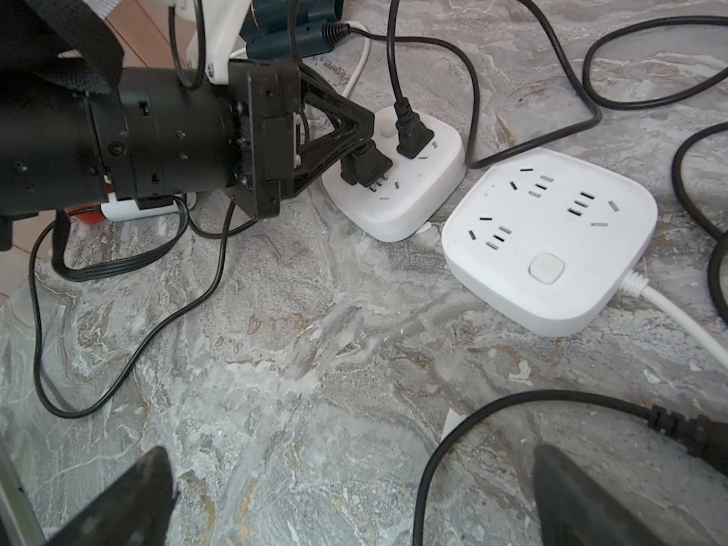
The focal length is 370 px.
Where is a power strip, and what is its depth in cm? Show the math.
Pixel: (548, 231)
Endpoints: (476, 183), (621, 283)
Size in the image = √((621 - 476)² + (283 - 183)²) = 176 px
True size ≈ 10.0 cm
Depth = focal length · true size / size in the image = 370 · 10.0 / 176 = 21.0 cm
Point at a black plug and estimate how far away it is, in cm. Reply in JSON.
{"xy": [415, 134], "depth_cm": 27.8}
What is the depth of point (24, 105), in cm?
13.6
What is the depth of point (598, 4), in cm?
33.3
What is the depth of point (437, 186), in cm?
27.4
